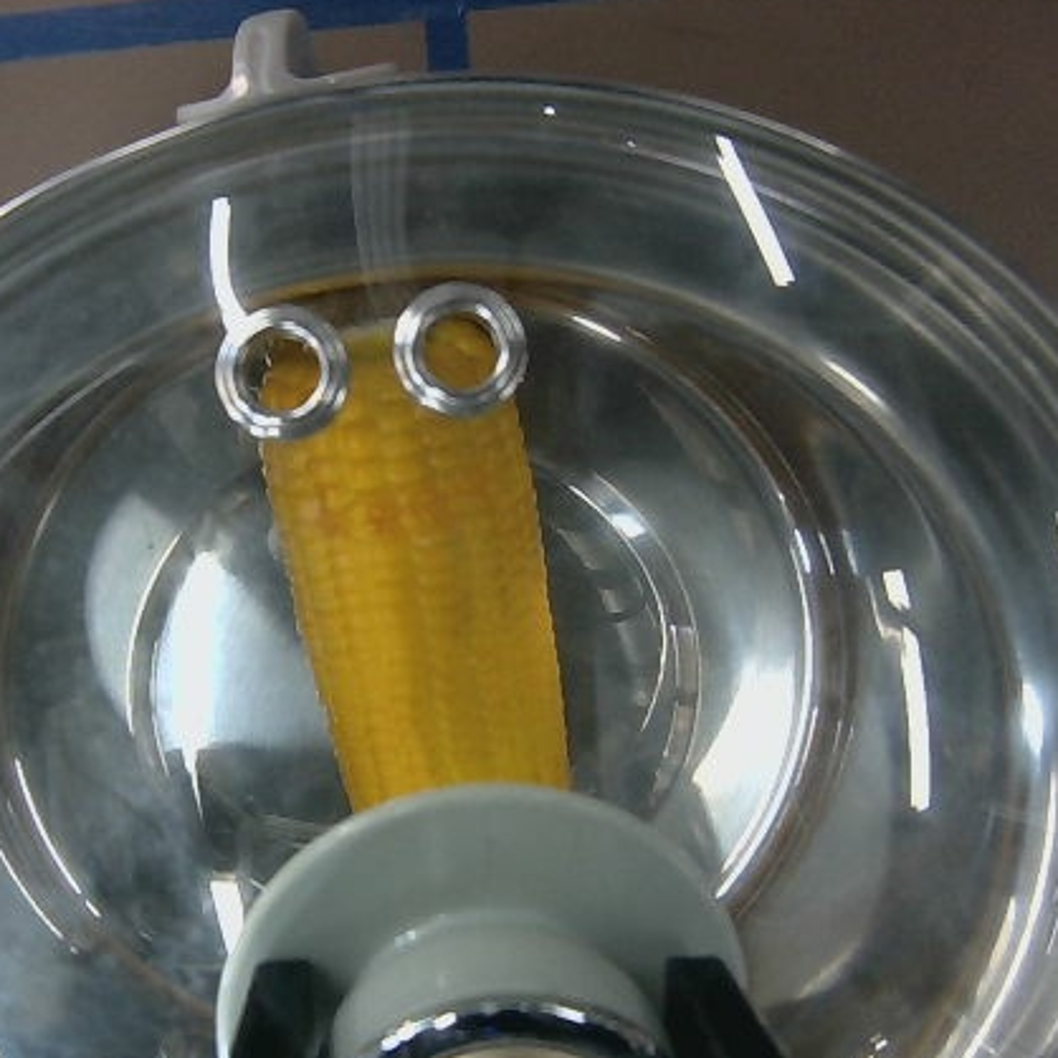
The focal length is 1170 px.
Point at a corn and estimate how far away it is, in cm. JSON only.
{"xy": [403, 507], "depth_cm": 21.1}
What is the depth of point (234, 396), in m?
0.183
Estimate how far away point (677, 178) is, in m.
0.170
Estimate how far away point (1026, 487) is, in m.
0.182
